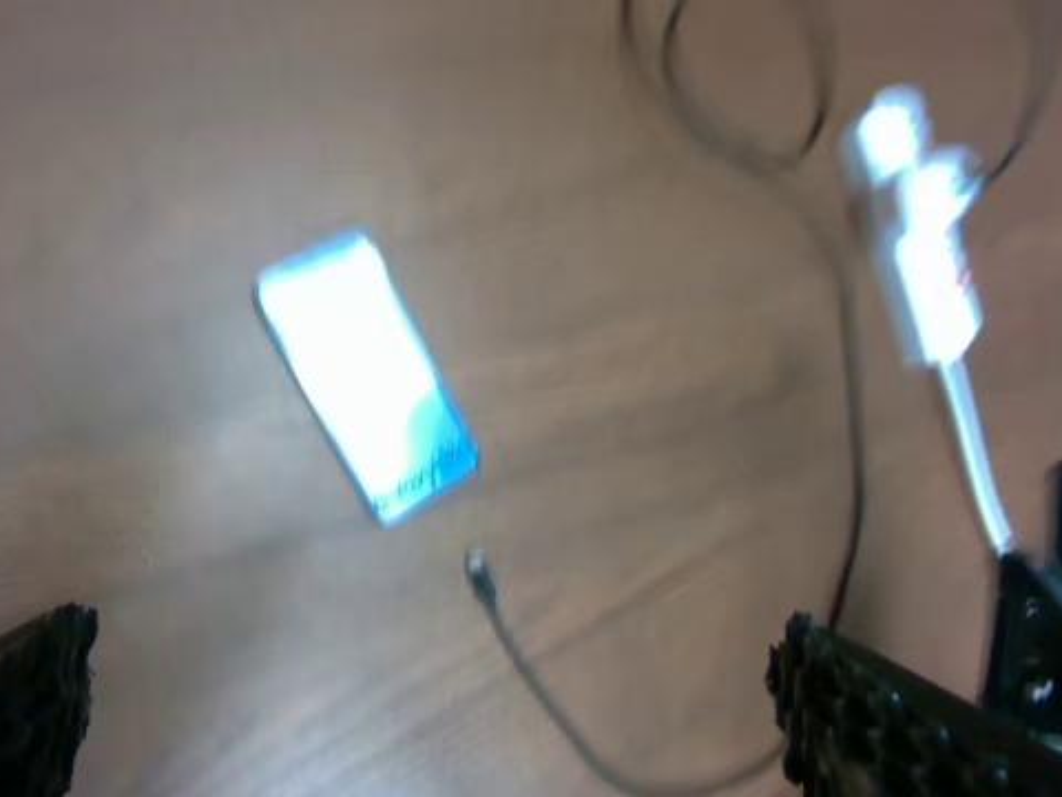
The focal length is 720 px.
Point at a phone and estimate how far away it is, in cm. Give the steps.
Pixel: (326, 297)
Endpoints: (305, 251), (428, 497)
Span in pixels = √((428 − 305)² + (497 − 251)²) = 275 px
Actual span ≈ 15.9 cm
Distance = focal length × actual span ÷ span in pixels = 720 × 15.9 ÷ 275 = 41.6 cm
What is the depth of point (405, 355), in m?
0.421
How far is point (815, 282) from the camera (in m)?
0.545
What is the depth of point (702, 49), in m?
0.518
